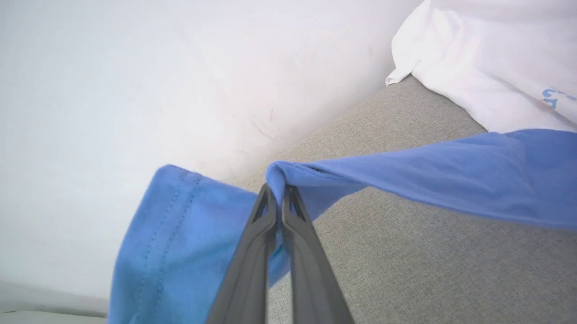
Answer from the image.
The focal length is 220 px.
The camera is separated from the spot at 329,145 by 12.8 inches.
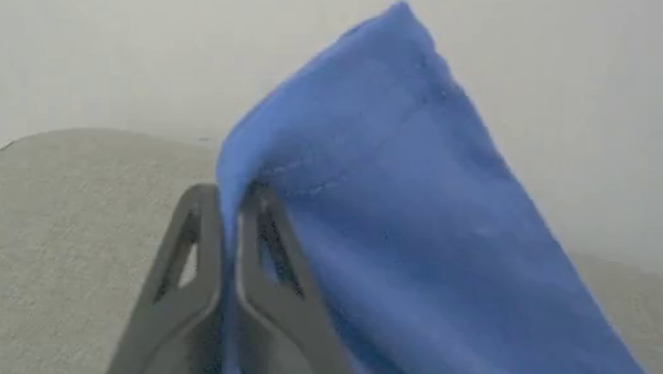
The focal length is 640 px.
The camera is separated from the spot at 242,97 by 21.9 inches.
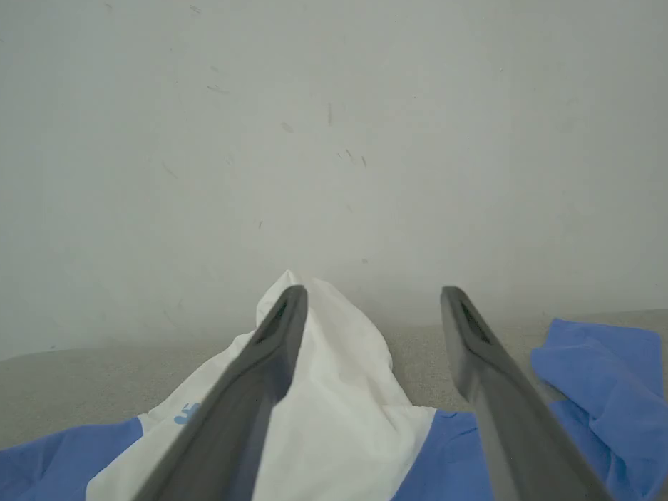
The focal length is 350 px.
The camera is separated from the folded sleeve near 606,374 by 9.7 inches.
